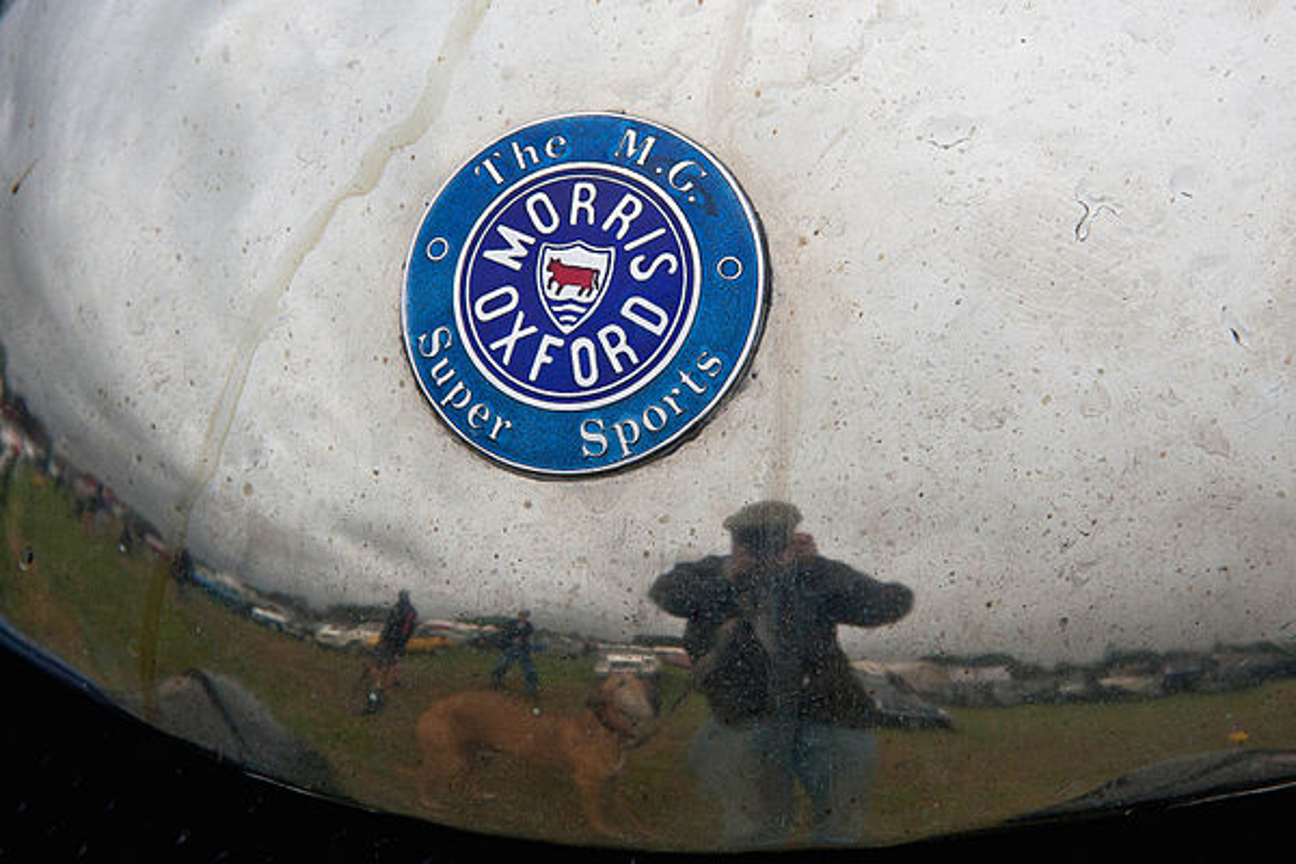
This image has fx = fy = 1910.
<question>How much distance lies between the badge chrome rim at (x=670, y=372) and the enamelled badge at (x=584, y=292), point to point, in meters?</question>
<answer>0.017</answer>
<question>Please work out how wide the enamelled badge at (x=584, y=292) is. In meters, please.</question>
<answer>0.055</answer>
<question>is the badge chrome rim over 0.082 meters wide
(Y/N)</question>
<answer>N</answer>
